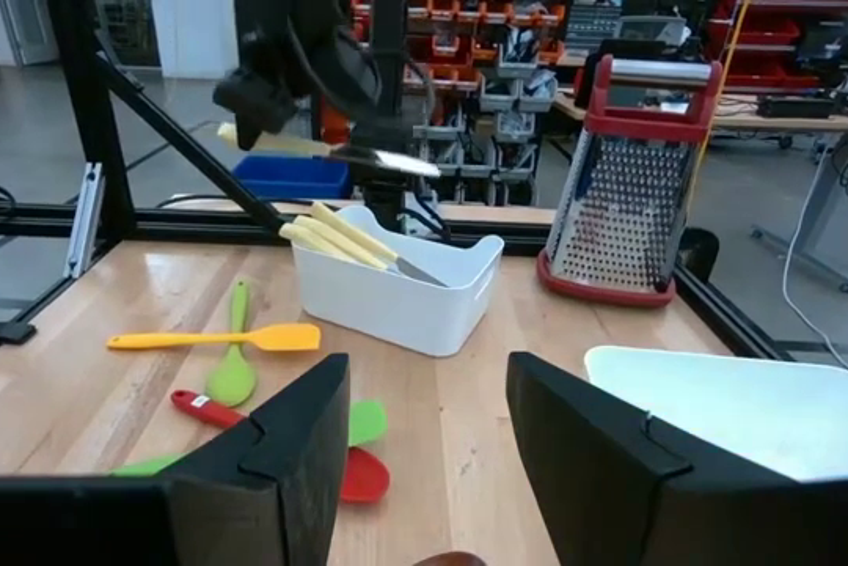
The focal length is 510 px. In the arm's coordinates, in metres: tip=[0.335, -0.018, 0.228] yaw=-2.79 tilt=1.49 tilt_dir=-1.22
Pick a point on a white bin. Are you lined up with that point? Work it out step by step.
White bin: pixel (399, 291)
Where the gripper would land if lowered straight down: below the picture
Offset right in the picture ≈ 0.011 m
Offset up in the picture ≈ 0.334 m
Picture right, in the arm's axes = (cos(yaw), sin(yaw)) = (cos(-2.79), sin(-2.79)) = (-0.939, -0.344)
Picture up, in the arm's axes = (-sin(yaw), cos(yaw)) = (0.344, -0.939)
Move = offset right × picture right + offset up × picture up = 0.011 × (-0.939, -0.344) + 0.334 × (0.344, -0.939) = (0.105, -0.317) m
Target = tip + move = (0.335, -0.018) + (0.105, -0.317) = (0.440, -0.335) m
Length of the move = √(0.105² + (-0.317)²) = 0.334 m
Lined up (within 0.02 m)? 0.334 ≥ 0.02, so no
